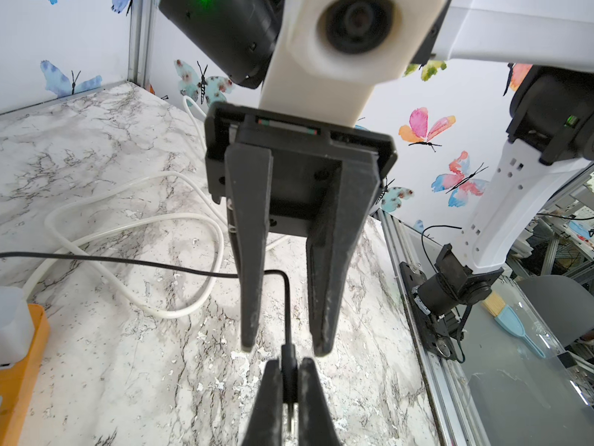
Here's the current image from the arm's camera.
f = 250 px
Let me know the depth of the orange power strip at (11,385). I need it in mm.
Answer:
Roughly 158 mm.
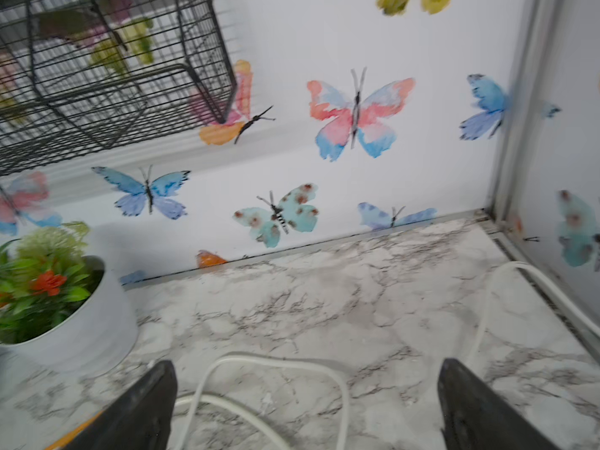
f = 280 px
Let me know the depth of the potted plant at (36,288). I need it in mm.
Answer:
Roughly 310 mm.
